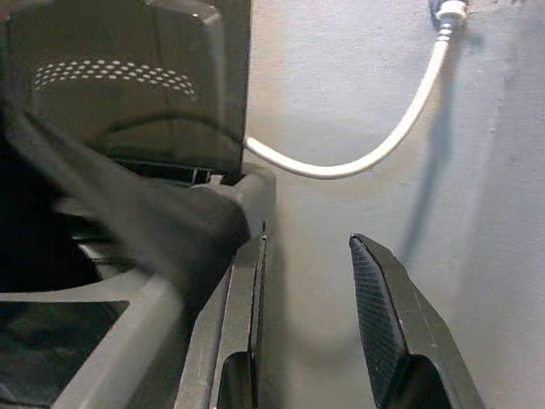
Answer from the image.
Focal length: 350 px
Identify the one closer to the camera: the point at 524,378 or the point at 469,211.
the point at 524,378
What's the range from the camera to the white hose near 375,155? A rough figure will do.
around 46cm
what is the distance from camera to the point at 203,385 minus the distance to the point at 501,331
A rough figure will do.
around -39cm
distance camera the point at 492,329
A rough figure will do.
around 47cm
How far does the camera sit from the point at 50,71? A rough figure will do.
around 50cm
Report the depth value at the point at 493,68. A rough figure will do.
around 45cm
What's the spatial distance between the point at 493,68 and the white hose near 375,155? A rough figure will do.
around 19cm
